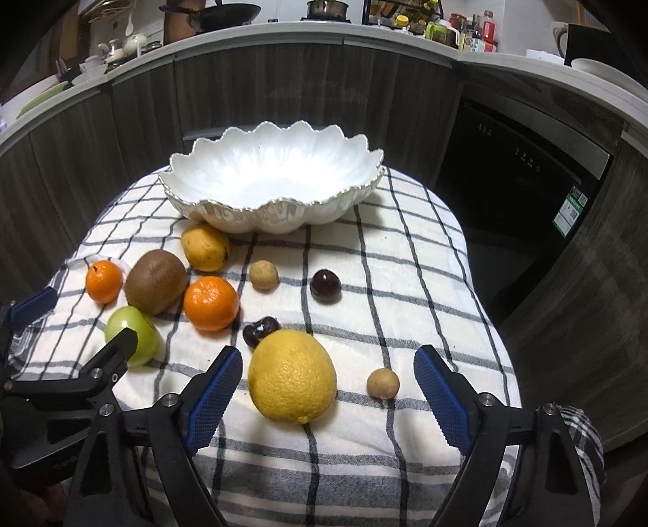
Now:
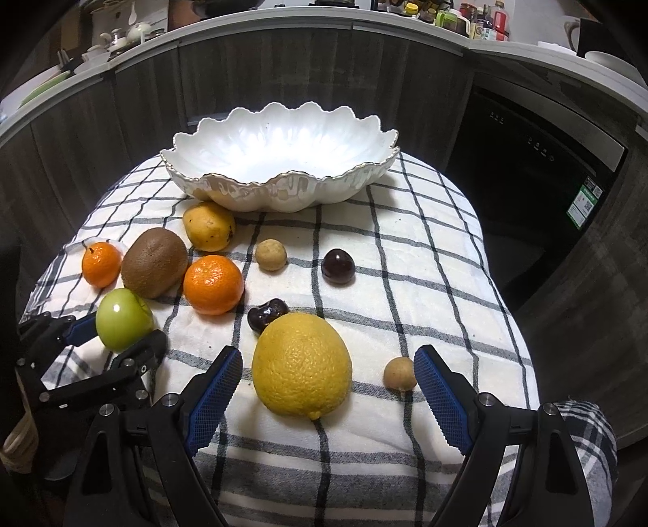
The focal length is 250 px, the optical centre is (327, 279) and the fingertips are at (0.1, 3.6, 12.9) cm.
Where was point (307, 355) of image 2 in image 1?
[295, 366]
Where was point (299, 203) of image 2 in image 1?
[289, 226]
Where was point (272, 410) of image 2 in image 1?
[266, 415]
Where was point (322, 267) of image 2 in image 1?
[311, 286]
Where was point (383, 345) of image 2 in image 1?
[367, 358]
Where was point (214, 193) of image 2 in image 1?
[210, 216]
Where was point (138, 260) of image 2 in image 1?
[141, 280]
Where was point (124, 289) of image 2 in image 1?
[129, 307]
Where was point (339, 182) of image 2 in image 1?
[326, 206]
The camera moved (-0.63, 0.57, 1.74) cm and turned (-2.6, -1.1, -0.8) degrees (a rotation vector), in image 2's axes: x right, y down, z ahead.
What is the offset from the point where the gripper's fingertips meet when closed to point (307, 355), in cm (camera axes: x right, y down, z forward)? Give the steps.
In image 1: (295, 366)
Lens distortion: small
With the camera's turn undone = (295, 366) rotated by (2.6, 1.1, 0.8) degrees = (299, 353)
Disparity in x = 299 − 307 = -8 px, too small to triangulate
Depth ≈ 11.4 cm
Right of the camera = (x − centre x) × depth ÷ focal length = (307 − 327) × 11.4 ÷ 250 = -0.9 cm
Down from the camera = (y − centre y) × depth ÷ focal length = (355 − 279) × 11.4 ÷ 250 = 3.5 cm
Offset = (right, down, depth) − fingertips = (-0.9, 3.5, 11.4) − (0.1, 3.6, 12.9) = (-1.0, -0.1, -1.5) cm
Is that point where the fingertips would close? yes
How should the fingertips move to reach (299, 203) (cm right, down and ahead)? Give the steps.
In image 1: (289, 226)
Lens distortion: too large to triangulate
Depth ≈ 20.8 cm
Right of the camera ≈ -2.5 cm
Down from the camera ≈ -6.5 cm
Offset = (right, down, depth) − fingertips = (-2.5, -6.5, 20.8) − (0.1, 3.6, 12.9) = (-2.6, -10.1, 7.9) cm
Is that point where the fingertips would close? no
